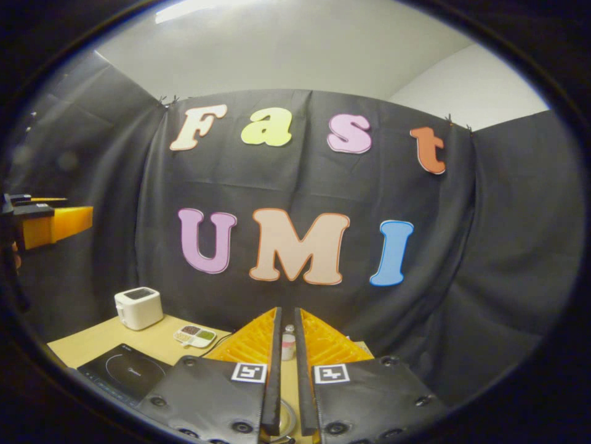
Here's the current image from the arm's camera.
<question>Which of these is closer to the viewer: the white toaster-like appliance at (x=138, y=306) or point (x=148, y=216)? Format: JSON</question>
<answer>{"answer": "white toaster-like appliance at (x=138, y=306)"}</answer>
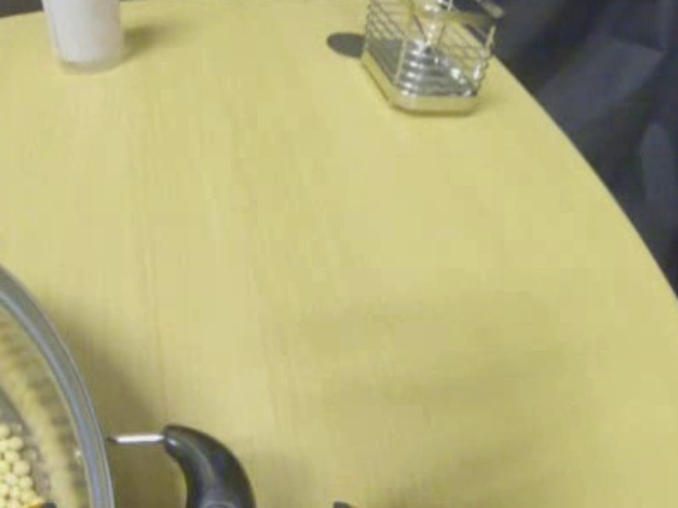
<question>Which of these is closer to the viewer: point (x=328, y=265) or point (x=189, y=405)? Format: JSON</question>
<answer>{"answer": "point (x=189, y=405)"}</answer>
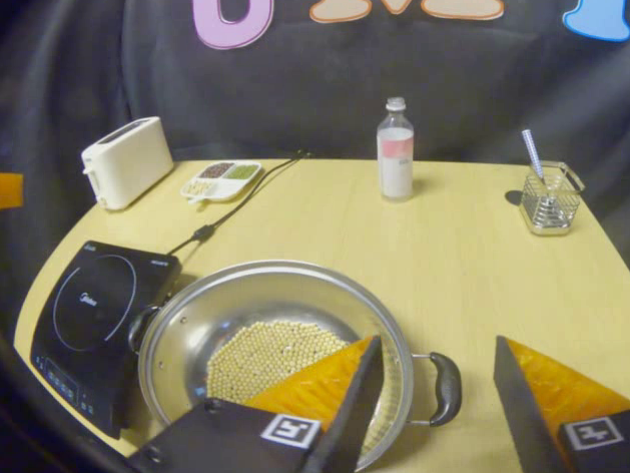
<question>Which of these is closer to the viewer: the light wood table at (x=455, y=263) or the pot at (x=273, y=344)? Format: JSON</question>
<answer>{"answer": "pot"}</answer>
